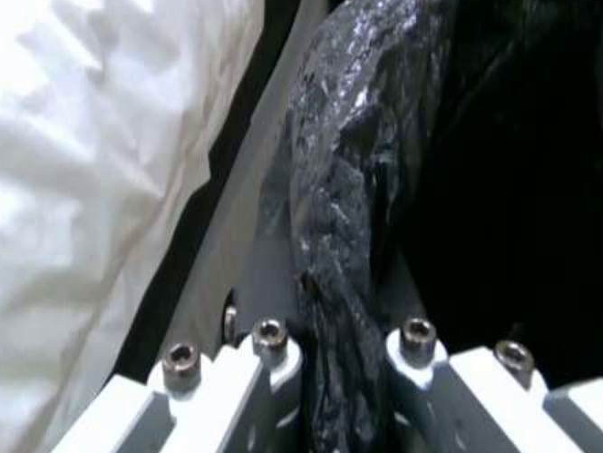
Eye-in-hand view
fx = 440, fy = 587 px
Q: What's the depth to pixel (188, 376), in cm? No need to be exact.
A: 9 centimeters
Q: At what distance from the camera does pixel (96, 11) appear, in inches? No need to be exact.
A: 14 inches
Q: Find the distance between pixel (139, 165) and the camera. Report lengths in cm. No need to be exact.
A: 38 centimeters
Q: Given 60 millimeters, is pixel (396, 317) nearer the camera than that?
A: No
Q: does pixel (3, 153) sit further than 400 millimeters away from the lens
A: No
